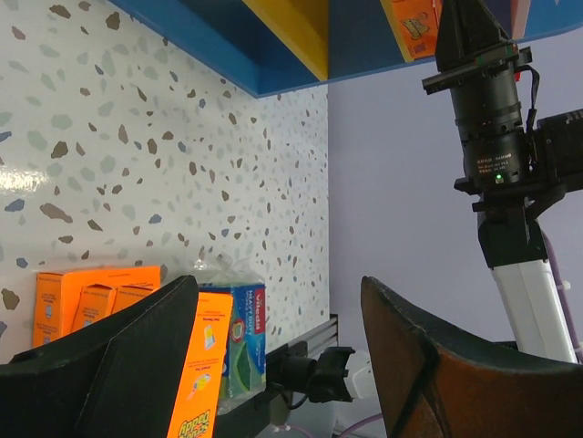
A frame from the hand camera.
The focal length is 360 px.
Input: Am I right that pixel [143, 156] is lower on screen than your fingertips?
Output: No.
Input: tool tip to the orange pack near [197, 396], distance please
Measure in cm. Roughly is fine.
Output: About 22 centimeters.
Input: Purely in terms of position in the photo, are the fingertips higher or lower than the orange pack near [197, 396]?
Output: Higher.
